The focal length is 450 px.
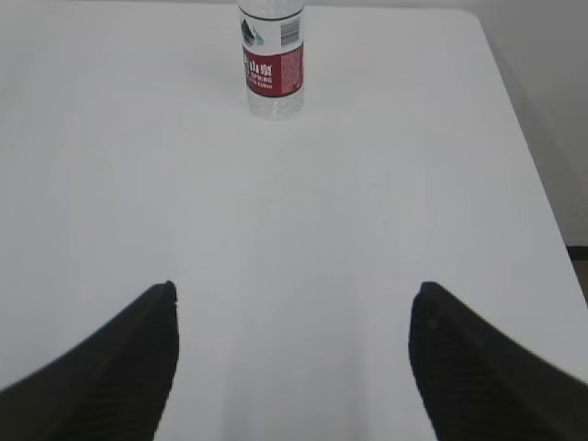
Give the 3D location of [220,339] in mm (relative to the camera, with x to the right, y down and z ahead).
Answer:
(-58, 103, 343)

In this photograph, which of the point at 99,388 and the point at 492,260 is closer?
the point at 99,388

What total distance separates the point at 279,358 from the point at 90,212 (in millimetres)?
221

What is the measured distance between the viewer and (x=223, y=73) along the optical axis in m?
0.542

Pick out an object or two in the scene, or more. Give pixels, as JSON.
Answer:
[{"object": "water bottle", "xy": [273, 60]}]

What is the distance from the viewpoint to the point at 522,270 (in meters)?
0.384

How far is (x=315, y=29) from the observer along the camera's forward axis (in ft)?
1.961

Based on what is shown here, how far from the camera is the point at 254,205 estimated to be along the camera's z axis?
0.423m

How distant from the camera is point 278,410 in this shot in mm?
312

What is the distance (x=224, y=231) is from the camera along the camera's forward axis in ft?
1.325

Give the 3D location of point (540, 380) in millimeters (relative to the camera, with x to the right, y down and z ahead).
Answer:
(40, 29, 74)

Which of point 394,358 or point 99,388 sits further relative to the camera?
point 394,358

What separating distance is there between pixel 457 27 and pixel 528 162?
24.5cm

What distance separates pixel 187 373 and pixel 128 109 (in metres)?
0.305

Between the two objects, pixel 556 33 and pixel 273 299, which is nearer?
pixel 273 299

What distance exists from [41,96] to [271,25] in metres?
0.288

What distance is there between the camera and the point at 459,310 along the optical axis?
0.318ft

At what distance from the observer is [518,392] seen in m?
0.071
